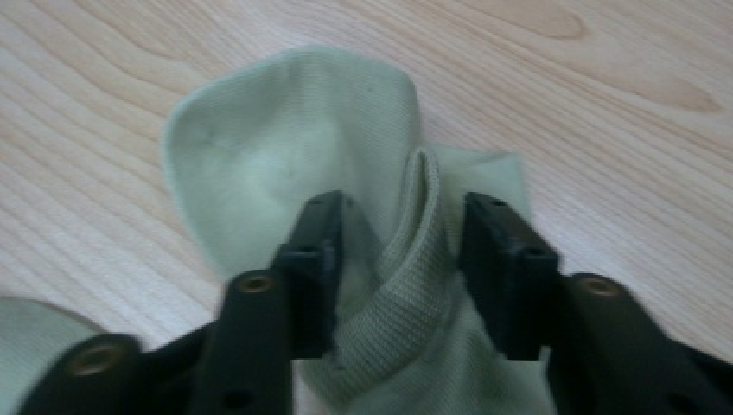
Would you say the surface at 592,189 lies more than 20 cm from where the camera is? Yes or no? No.
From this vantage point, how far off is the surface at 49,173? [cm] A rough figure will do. 11 cm.
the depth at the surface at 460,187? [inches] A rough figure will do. 4 in.
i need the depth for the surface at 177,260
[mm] 109 mm.
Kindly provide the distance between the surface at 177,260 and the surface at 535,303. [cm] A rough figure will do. 10 cm.
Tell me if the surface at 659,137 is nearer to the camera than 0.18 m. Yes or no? Yes.
